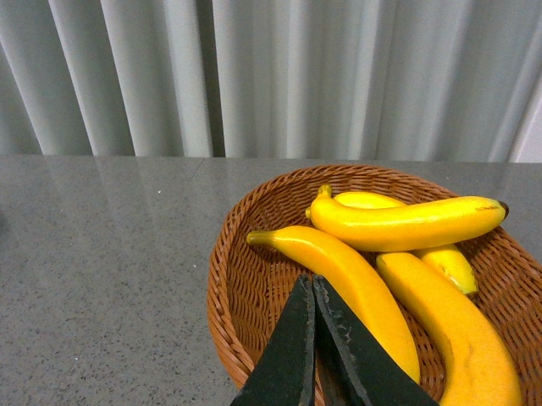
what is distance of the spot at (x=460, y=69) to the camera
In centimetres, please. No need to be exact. Depth: 55 centimetres.
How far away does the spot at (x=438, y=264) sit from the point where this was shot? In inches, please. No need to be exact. Around 12 inches.
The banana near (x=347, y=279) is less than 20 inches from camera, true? yes
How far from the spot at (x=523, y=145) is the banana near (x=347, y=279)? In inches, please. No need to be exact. The distance is about 20 inches.
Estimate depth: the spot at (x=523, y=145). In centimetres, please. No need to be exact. 59 centimetres.
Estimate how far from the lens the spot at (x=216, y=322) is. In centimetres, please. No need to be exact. The spot at (x=216, y=322) sits about 22 centimetres away.
